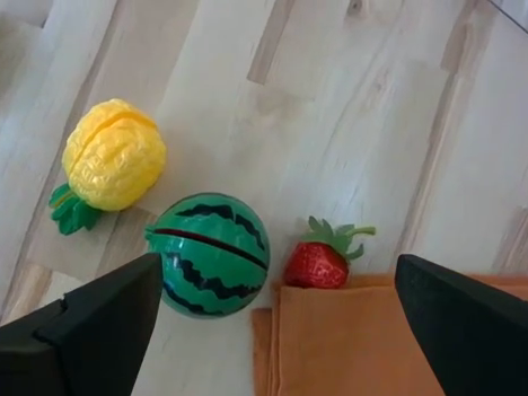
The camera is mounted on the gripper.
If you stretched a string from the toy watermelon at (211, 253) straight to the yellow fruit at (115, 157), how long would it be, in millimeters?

About 68 mm.

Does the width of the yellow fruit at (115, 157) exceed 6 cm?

no

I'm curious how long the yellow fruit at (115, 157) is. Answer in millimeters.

It comes to about 75 mm.

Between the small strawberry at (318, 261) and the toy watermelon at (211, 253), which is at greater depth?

The farther one is the small strawberry.

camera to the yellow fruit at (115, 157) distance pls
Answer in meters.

About 0.179 m from the camera.

